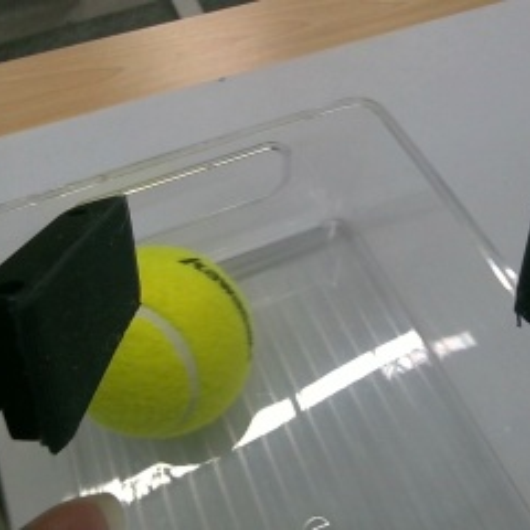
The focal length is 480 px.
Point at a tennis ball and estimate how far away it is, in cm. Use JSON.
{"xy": [175, 374], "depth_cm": 14.3}
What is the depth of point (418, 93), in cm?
29.4
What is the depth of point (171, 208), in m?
0.243
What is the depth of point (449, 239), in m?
0.240
